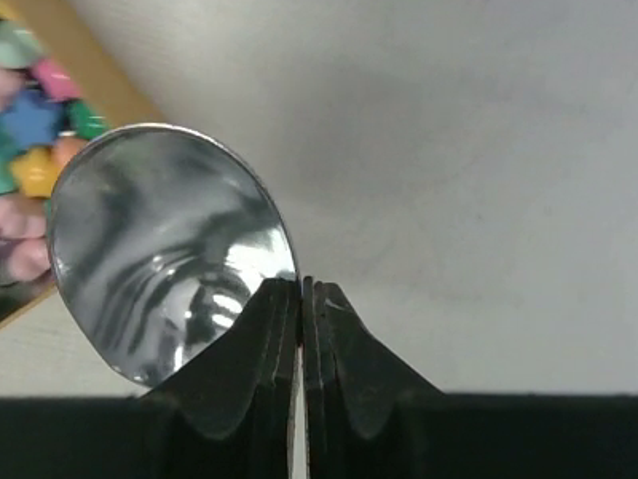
### Does the point at (67, 104) or the shiny metal scoop seen at (157, 246) sit farther from the camera?
The point at (67, 104).

### From the camera, how far is the point at (291, 328)?
11.4 cm.

### Out of the point at (346, 316) and the point at (345, 423), which one is the farther away?
The point at (346, 316).

### How far is the point at (413, 281) from where the picture was taken?
30.0 cm.

### I need to know: is the point at (157, 235) over 20 cm from the camera? Yes or no?
No.

### What's the distance to the point at (307, 261) from the camera position?
29.0 cm.

